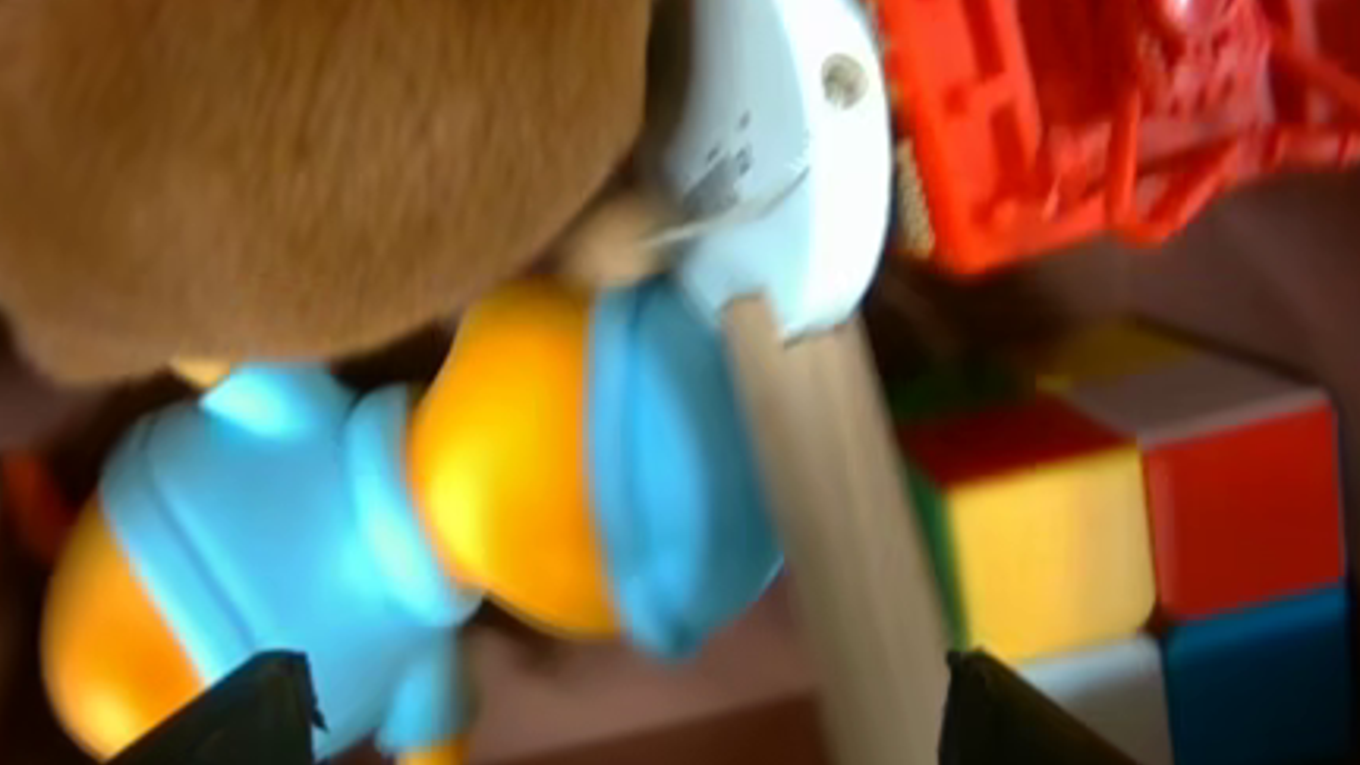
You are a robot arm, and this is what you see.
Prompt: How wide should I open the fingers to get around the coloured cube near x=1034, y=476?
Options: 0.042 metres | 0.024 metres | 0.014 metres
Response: 0.024 metres

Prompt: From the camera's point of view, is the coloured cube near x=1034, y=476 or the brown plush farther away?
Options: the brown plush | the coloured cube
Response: the coloured cube

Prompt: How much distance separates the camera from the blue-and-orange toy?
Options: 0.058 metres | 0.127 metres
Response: 0.127 metres

